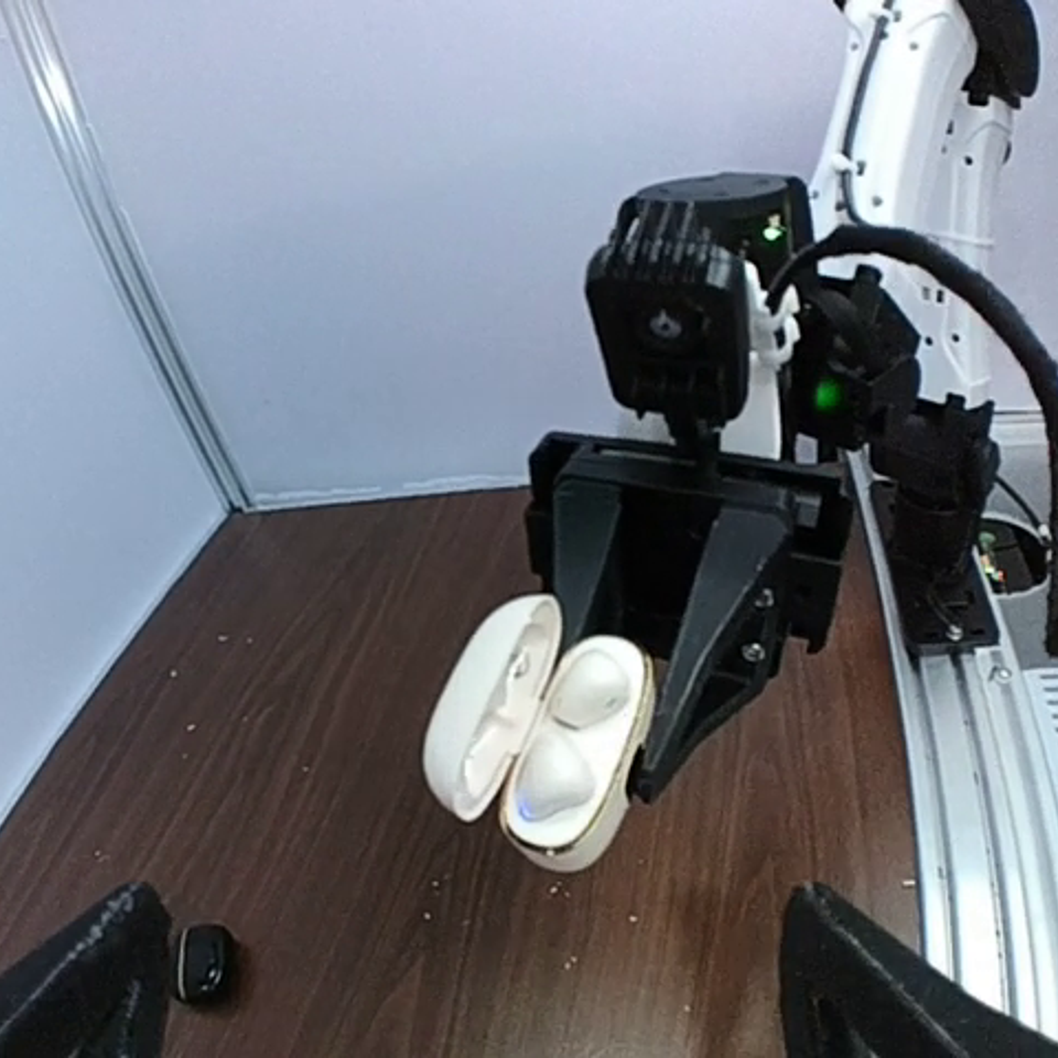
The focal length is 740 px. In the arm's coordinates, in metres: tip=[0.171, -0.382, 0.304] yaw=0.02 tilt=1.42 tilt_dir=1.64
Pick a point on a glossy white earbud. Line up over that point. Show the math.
Glossy white earbud: pixel (591, 693)
Where the gripper would land: below the image
Offset right in the image: about 0.019 m
Offset up in the image: about 0.069 m
Image right, in the arm's axes = (cos(yaw), sin(yaw)) = (cos(0.02), sin(0.02)) = (1.000, 0.020)
Image up, in the arm's axes = (-sin(yaw), cos(yaw)) = (-0.020, 1.000)
Move = offset right * image right + offset up * image up = 0.019 * (1.000, 0.020) + 0.069 * (-0.020, 1.000) = (0.018, 0.069) m
Goal = tip + move = (0.171, -0.382) + (0.018, 0.069) = (0.189, -0.313) m
Length of the move = sqrt(0.018^2 + 0.069^2) = 0.071 m
Lined up to begin with (within 0.02 m)? 0.071 >= 0.02, so no
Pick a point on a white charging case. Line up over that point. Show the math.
White charging case: pixel (508, 688)
Where the gripper would land: below the image
Offset right in the image: about 0.002 m
Offset up in the image: about 0.068 m
Image right, in the arm's axes = (cos(yaw), sin(yaw)) = (cos(0.02), sin(0.02)) = (1.000, 0.020)
Image up, in the arm's axes = (-sin(yaw), cos(yaw)) = (-0.020, 1.000)
Move = offset right * image right + offset up * image up = 0.002 * (1.000, 0.020) + 0.068 * (-0.020, 1.000) = (0.001, 0.068) m
Goal = tip + move = (0.171, -0.382) + (0.001, 0.068) = (0.172, -0.314) m
Length of the move = sqrt(0.001^2 + 0.068^2) = 0.068 m
Lined up to begin with (within 0.02 m)? 0.068 >= 0.02, so no
